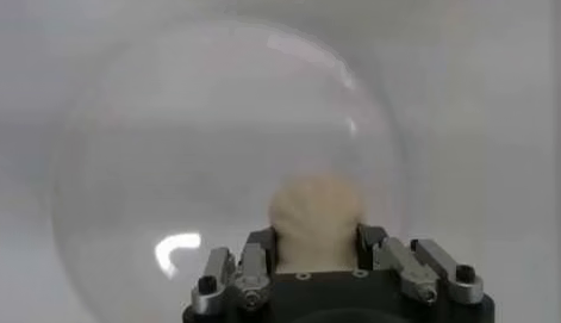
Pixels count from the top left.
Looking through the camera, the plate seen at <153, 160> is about 37 cm away.
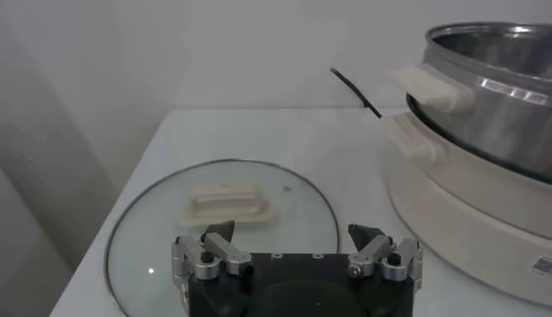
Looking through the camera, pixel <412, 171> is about 35 cm away.
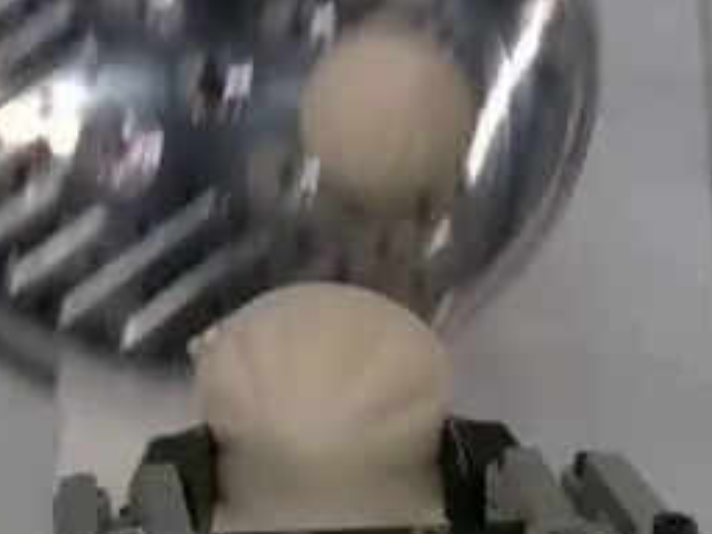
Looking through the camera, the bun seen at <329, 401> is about 22 cm away.
